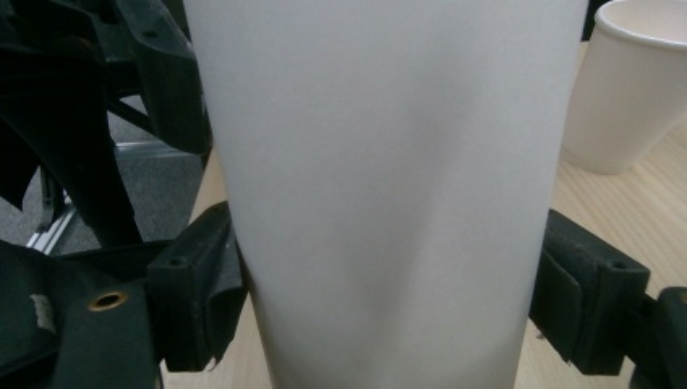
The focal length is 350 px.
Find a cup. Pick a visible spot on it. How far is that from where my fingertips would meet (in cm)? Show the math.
Where the fingertips would meet: at (370, 215), depth ~ 11.2 cm
Cup: at (389, 185), depth ~ 5.2 cm
Forward = object depth - fingertip depth = 5.2 - 11.2 = -6.0 cm
Right of the fingertips ~ -0.2 cm
Down from the fingertips ~ -0.8 cm
Total distance = sqrt(forward**2 + right**2 + down**2) = sqrt((-6.0)**2 + (-0.2)**2 + (-0.8)**2) = 6.1 cm
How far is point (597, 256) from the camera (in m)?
0.066
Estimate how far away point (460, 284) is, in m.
0.061
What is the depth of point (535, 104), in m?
0.052
